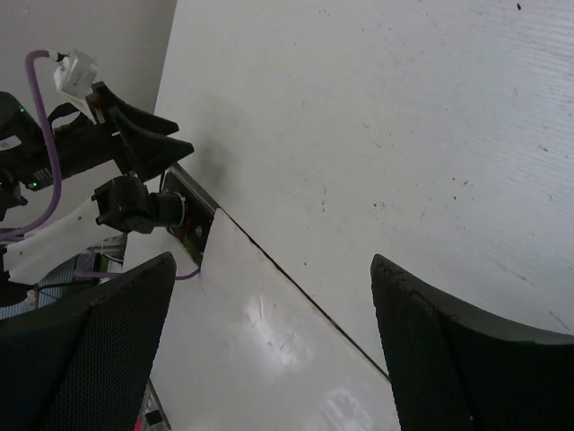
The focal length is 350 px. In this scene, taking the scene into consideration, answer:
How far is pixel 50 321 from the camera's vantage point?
0.077 meters

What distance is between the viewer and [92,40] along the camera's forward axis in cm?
71.8

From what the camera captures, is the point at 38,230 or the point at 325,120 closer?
the point at 325,120

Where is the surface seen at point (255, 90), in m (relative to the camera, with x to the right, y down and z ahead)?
(-0.047, -0.189, 0.509)

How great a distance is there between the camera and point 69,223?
557 mm

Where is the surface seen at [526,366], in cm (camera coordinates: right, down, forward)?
(3.6, 2.2, 5.2)

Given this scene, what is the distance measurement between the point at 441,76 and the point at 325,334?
293 mm

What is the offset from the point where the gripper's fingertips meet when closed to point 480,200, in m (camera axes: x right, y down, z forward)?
(0.165, -0.033, 0.137)

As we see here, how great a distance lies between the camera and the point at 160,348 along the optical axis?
0.761 metres

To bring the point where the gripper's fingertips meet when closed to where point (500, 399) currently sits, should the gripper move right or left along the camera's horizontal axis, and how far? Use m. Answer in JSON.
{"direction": "right", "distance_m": 0.044}

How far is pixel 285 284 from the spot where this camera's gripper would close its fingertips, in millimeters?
315

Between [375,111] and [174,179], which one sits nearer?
[375,111]

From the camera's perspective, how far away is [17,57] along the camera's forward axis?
663 millimetres

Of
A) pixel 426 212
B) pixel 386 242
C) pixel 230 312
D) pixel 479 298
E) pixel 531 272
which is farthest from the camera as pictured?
pixel 230 312

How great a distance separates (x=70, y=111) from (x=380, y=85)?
36.3 centimetres

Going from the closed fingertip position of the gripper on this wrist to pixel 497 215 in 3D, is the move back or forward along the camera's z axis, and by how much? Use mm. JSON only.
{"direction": "forward", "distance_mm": 128}

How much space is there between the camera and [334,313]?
1.312ft

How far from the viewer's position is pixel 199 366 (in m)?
0.631

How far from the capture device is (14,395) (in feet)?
0.207

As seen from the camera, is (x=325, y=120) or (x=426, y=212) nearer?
(x=426, y=212)

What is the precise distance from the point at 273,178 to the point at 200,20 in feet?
1.193

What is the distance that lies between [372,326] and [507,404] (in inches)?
12.46

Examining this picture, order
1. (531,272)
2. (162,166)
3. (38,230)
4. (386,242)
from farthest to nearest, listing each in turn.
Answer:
(38,230)
(162,166)
(386,242)
(531,272)

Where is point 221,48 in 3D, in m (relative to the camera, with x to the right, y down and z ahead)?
(-0.109, -0.284, 0.577)

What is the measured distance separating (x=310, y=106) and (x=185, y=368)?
541 mm

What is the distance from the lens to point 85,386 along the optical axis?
0.272ft

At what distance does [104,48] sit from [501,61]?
762mm
